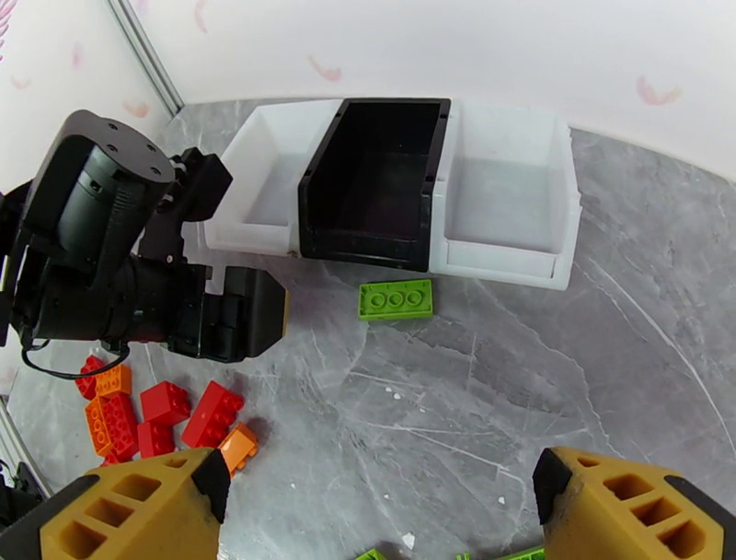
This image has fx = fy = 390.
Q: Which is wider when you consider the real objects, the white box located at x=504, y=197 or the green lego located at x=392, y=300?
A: the white box
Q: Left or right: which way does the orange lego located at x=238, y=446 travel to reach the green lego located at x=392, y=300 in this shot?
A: right
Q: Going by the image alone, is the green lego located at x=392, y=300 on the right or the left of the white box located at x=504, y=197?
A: left
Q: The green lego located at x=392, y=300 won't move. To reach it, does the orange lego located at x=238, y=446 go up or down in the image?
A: up
